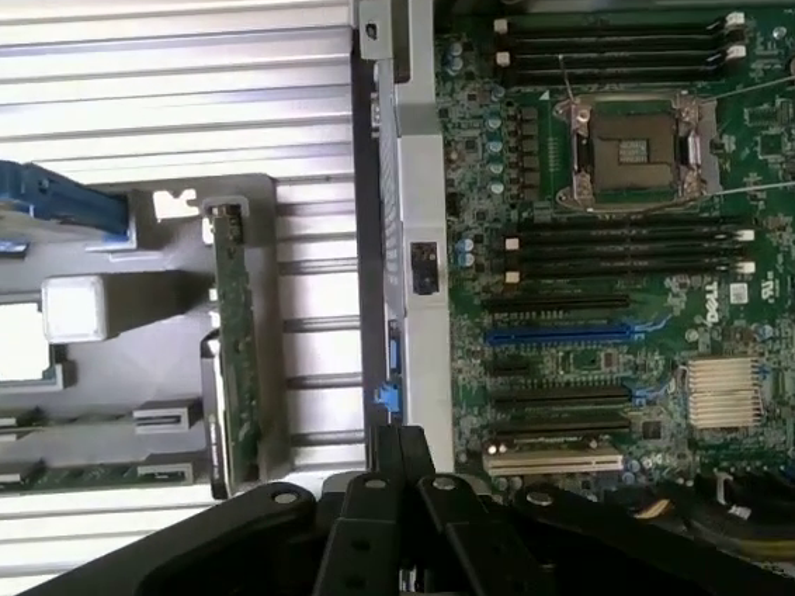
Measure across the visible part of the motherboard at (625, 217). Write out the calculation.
Actual size ≈ 30.6 cm
Edge pixels: (620, 13), (633, 488)
Size in pixels = √((633 − 620)² + (488 − 13)²) = 475 px
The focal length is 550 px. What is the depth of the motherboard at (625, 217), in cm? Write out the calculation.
Depth = focal length × actual size / size in pixels = 550 × 30.6 / 475 = 35.4 cm
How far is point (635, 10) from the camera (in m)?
0.351
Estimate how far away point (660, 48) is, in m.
0.353
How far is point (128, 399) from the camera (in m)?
0.371
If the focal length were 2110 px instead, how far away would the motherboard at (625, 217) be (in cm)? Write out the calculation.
Depth = focal length × actual size / size in pixels = 2110 × 30.6 / 475 = 135.9 cm
